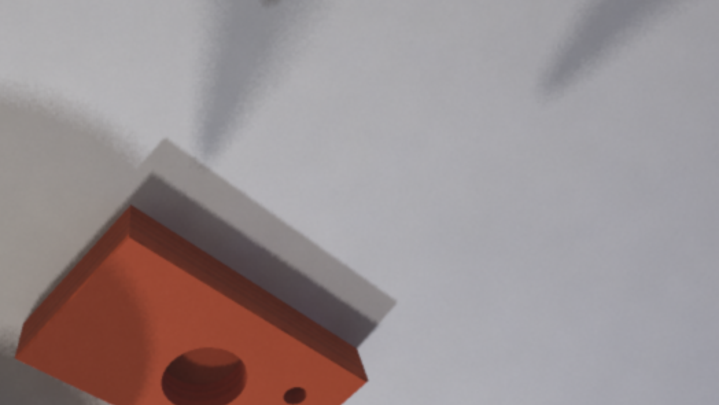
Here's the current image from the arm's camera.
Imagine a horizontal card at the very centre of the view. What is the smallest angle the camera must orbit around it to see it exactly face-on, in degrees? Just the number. 35
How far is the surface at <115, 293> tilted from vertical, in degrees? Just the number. 90
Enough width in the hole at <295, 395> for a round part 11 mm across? no
